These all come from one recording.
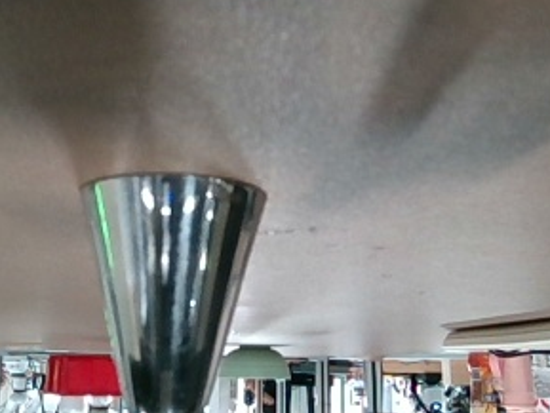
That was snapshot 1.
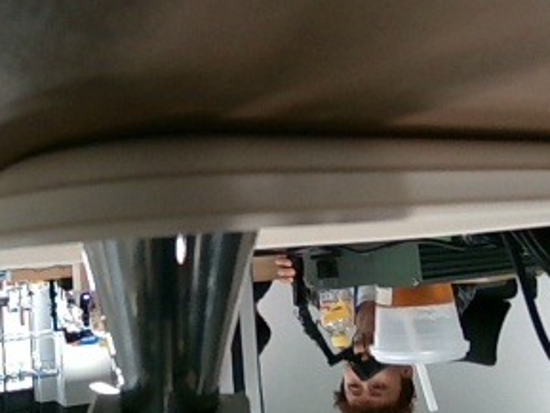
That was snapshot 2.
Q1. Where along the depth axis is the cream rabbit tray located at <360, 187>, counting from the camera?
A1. about 0.109 meters

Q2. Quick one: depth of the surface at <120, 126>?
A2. about 0.102 meters

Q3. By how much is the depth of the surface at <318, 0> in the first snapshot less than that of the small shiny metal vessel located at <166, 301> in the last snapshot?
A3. 0.051 meters

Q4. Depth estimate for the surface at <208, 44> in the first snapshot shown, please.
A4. about 0.085 meters

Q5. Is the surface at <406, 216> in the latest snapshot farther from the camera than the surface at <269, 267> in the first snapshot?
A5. no

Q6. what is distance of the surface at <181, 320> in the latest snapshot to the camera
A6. about 0.127 meters

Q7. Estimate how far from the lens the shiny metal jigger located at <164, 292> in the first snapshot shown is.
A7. about 0.147 meters

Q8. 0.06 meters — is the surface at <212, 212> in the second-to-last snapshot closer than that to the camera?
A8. no

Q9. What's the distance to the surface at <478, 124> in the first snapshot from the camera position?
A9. about 0.114 meters

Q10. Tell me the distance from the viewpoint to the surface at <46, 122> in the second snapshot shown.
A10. about 0.098 meters

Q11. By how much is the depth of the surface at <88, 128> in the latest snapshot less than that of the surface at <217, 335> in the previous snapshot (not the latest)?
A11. 0.052 meters

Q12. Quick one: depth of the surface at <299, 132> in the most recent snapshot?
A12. about 0.116 meters

